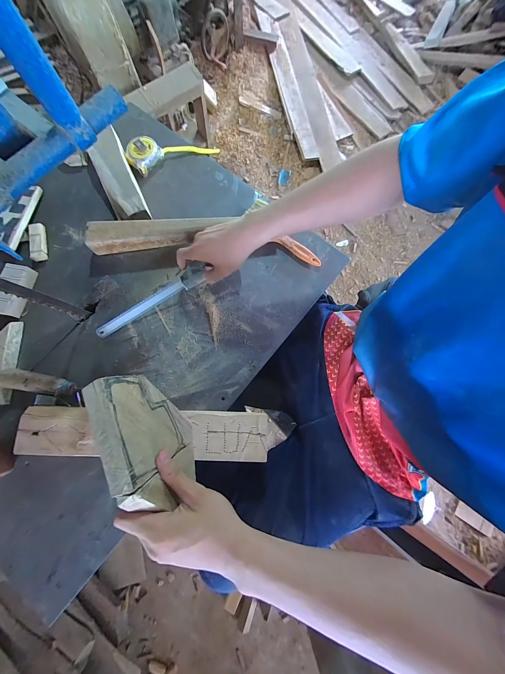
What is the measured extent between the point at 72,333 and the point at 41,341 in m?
0.058

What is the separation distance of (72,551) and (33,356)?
0.331 metres

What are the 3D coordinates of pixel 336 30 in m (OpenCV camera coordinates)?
(0.561, -2.033, 1.639)

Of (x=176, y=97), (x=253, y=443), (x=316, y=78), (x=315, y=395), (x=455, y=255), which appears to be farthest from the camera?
(x=316, y=78)

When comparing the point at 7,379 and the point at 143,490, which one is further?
the point at 7,379

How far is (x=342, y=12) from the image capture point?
1.669 m

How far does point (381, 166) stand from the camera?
0.326m

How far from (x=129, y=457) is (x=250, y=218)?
342 millimetres

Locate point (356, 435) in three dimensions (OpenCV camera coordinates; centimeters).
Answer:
(17.1, 16.1, 40.5)

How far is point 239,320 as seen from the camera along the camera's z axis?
1.555 ft

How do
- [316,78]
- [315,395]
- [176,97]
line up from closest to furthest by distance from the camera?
[315,395] → [176,97] → [316,78]

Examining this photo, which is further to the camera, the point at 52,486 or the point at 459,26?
the point at 459,26

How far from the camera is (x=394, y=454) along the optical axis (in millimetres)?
406

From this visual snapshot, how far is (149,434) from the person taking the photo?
11.04 inches

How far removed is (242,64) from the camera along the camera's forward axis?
1.571m

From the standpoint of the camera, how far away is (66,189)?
53.5cm

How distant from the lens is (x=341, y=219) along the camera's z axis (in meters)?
0.379

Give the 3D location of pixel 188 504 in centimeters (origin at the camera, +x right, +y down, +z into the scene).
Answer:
(-6.7, 17.5, 25.7)

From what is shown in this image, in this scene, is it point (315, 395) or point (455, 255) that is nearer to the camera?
point (455, 255)

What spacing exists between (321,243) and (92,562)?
2.250ft

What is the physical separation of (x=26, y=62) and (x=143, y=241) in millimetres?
262

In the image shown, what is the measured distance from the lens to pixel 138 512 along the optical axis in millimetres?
236

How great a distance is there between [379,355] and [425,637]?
28.6cm
